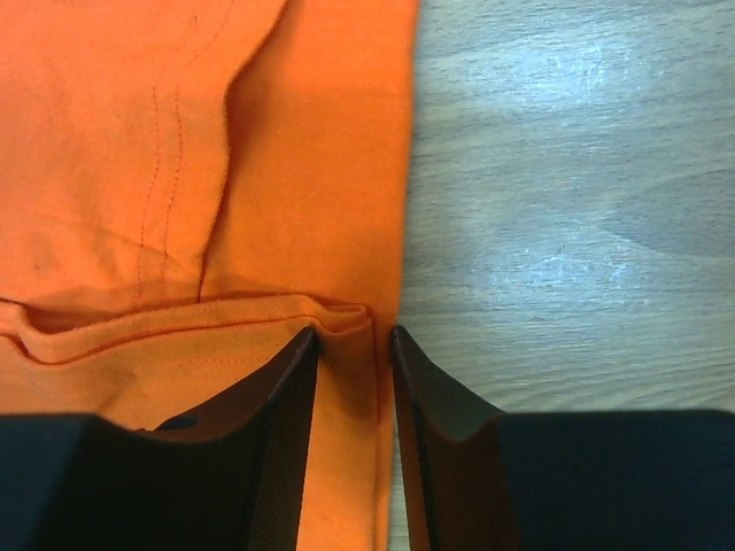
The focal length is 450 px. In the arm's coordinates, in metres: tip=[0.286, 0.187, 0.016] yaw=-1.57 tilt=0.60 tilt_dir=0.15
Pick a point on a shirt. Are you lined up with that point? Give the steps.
Shirt: pixel (172, 172)
Where the gripper would land if lowered vertically: (352, 337)
Gap right in the picture ≈ -0.052 m
Gap up in the picture ≈ 0.054 m
Picture right, in the arm's axes = (cos(yaw), sin(yaw)) = (cos(-1.57), sin(-1.57)) = (0.001, -1.000)
Picture up, in the arm's axes = (-sin(yaw), cos(yaw)) = (1.000, 0.001)
Move = gap right × picture right + gap up × picture up = -0.052 × (0.001, -1.000) + 0.054 × (1.000, 0.001) = (0.054, 0.052) m
Target = tip + move = (0.286, 0.187) + (0.054, 0.052) = (0.340, 0.239) m
Length of the move = √(0.054² + 0.052²) = 0.075 m
Lined up (within 0.02 m)? 0.075 ≥ 0.02, so no
